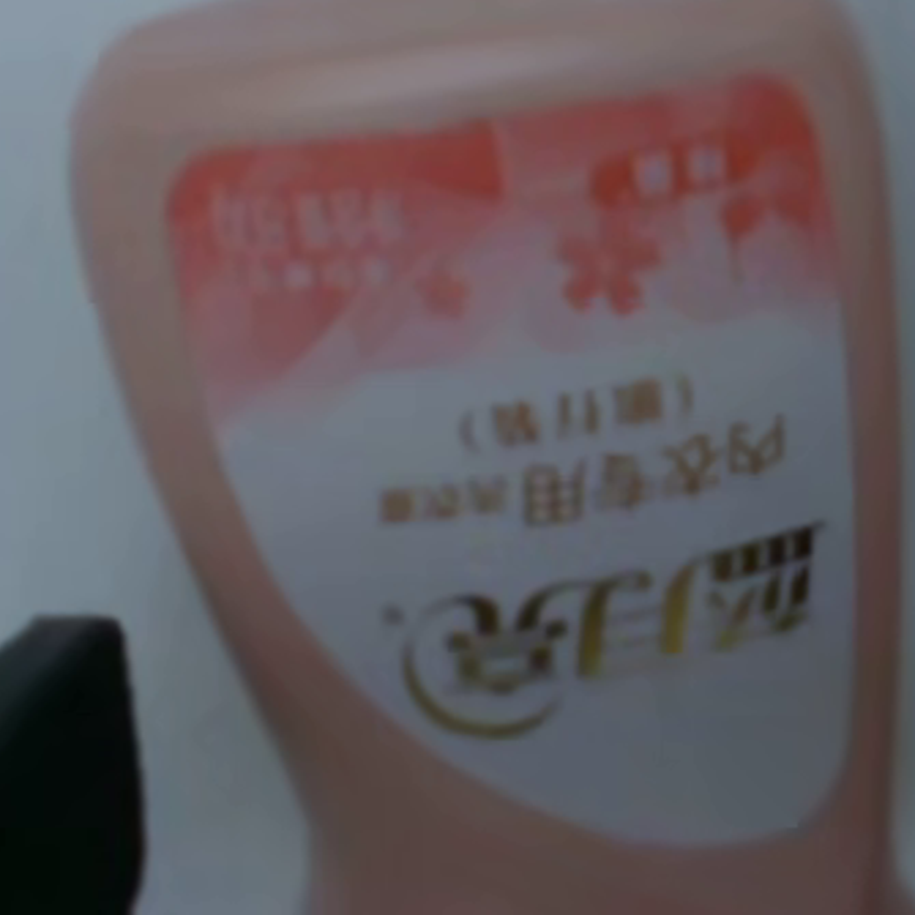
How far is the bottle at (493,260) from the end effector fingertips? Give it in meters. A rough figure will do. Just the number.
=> 0.03
